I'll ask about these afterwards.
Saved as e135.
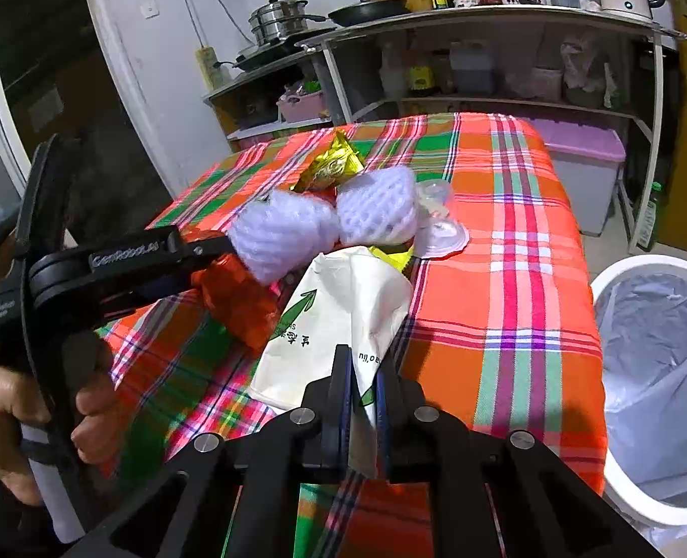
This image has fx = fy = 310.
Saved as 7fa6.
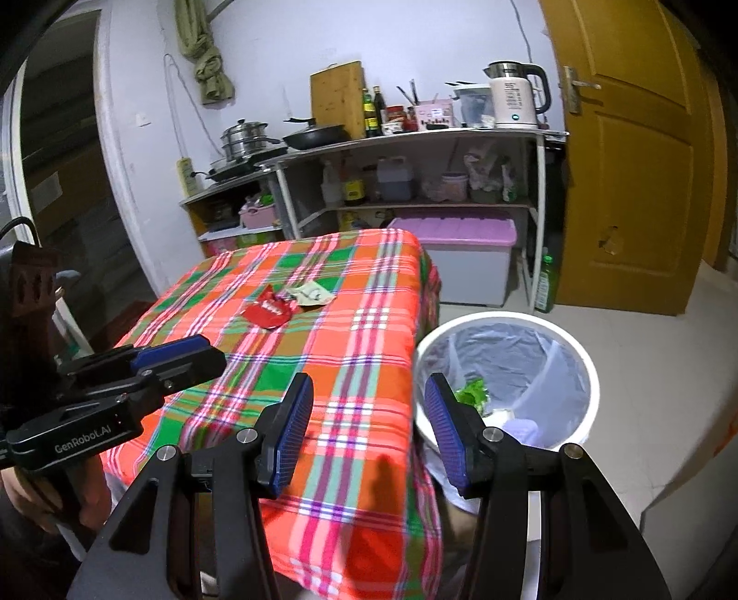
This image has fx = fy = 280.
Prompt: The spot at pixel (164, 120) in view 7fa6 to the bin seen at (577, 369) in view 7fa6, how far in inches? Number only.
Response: 76.2

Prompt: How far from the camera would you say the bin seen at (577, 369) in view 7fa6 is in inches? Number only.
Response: 11.4

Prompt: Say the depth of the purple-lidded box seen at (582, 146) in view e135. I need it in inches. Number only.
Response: 24.4

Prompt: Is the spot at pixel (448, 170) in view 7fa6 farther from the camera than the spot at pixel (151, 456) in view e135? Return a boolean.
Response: true

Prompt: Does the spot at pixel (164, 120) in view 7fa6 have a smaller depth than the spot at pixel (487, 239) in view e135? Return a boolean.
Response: false

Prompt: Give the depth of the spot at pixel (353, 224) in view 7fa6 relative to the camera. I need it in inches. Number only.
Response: 56.0

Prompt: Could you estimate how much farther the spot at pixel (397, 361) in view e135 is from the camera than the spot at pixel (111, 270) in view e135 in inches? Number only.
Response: 1.8

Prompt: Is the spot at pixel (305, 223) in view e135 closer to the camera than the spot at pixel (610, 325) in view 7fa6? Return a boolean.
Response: true

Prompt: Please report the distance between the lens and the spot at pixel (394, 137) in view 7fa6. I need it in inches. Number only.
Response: 32.7

